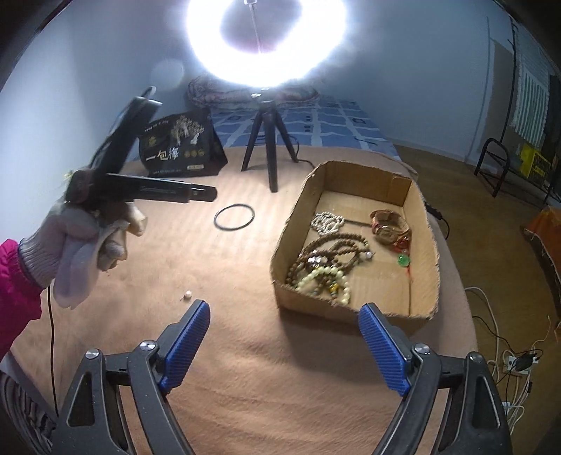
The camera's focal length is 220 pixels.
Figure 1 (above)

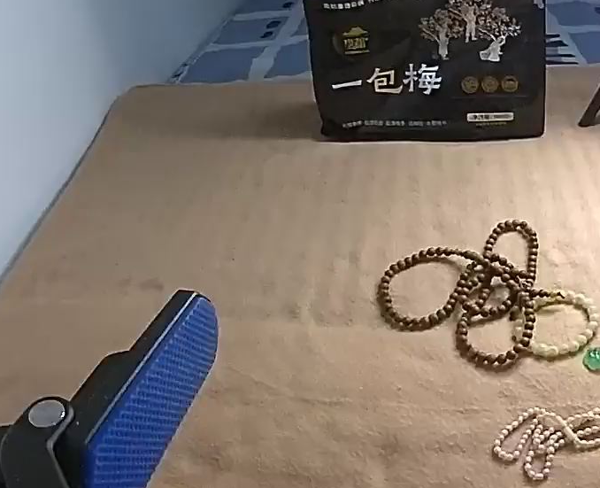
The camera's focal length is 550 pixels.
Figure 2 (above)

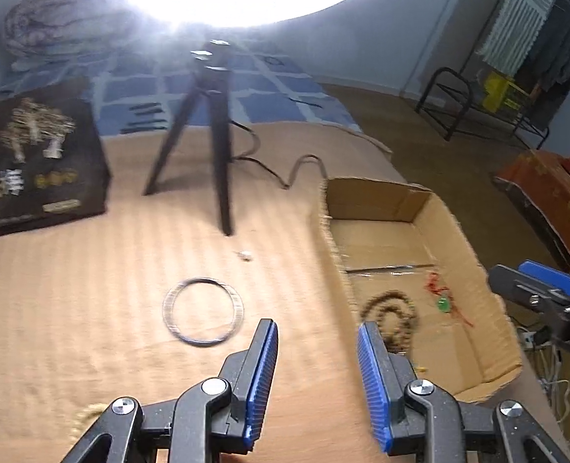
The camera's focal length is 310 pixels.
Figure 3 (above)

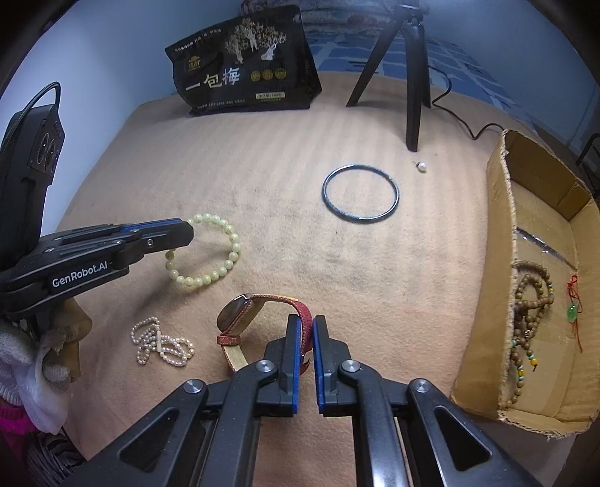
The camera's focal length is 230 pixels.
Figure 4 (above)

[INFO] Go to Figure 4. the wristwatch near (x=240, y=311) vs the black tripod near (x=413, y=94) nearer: the wristwatch
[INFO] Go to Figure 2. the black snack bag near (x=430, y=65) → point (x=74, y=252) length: 0.397 meters
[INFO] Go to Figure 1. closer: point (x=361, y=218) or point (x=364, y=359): point (x=364, y=359)
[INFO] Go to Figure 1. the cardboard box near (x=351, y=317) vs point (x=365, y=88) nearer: the cardboard box near (x=351, y=317)
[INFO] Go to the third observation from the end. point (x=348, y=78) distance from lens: 0.534 meters
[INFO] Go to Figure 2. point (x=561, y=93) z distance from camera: 0.563 meters
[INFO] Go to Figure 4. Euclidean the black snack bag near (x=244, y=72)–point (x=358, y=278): 0.327 meters
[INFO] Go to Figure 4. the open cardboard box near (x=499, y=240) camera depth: 0.122 meters
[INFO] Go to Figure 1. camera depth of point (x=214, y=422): 0.152 meters
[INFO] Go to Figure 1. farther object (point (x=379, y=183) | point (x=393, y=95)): point (x=393, y=95)
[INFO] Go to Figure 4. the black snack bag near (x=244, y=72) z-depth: 0.246 meters
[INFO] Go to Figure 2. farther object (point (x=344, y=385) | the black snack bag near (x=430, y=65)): the black snack bag near (x=430, y=65)
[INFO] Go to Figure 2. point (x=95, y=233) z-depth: 0.515 meters
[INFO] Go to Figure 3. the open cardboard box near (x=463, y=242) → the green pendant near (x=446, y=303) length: 0.078 meters
